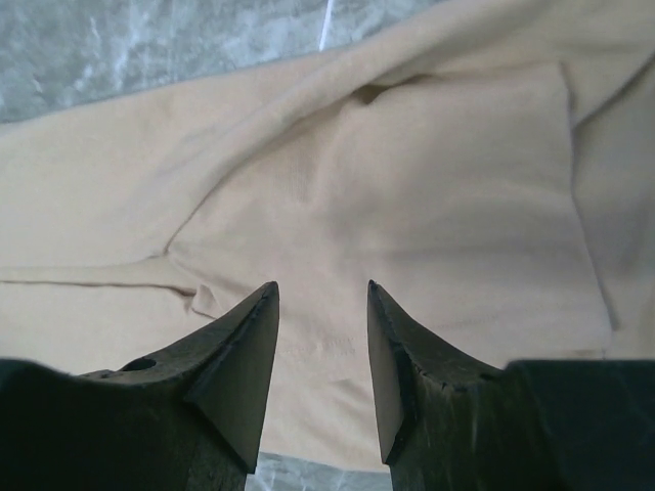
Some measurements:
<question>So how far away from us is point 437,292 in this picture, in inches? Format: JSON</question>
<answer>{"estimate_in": 7.9}</answer>
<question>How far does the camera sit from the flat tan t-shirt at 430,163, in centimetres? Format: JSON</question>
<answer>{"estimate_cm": 16.2}</answer>
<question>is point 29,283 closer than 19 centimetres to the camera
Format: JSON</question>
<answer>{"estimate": false}</answer>
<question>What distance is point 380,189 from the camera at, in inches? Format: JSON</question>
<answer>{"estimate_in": 7.0}</answer>
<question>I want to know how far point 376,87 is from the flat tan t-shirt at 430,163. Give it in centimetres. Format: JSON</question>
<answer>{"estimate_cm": 3.7}</answer>
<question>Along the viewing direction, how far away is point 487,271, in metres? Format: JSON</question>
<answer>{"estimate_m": 0.190}</answer>
